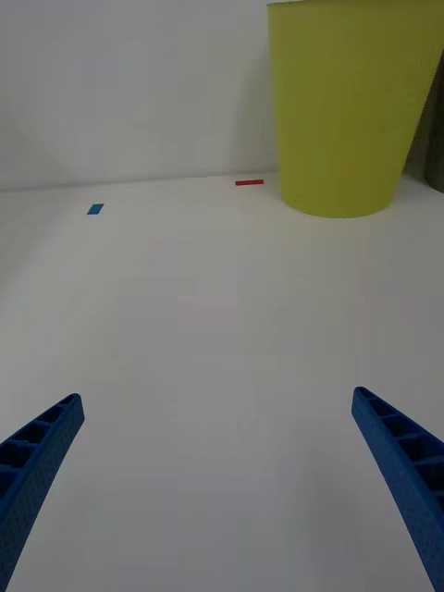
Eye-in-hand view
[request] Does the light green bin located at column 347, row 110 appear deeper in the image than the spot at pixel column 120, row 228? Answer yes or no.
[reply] No.
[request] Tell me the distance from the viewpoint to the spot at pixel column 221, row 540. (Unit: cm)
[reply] The camera is 18.1 cm from the spot at pixel column 221, row 540.
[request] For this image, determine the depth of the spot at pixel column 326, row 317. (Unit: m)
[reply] About 0.318 m from the camera.
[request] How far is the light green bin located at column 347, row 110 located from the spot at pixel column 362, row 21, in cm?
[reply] Close to 7.7 cm.
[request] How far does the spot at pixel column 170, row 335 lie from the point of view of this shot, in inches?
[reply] Its depth is about 12.4 in.
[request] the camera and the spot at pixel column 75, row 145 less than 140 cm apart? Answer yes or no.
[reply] Yes.
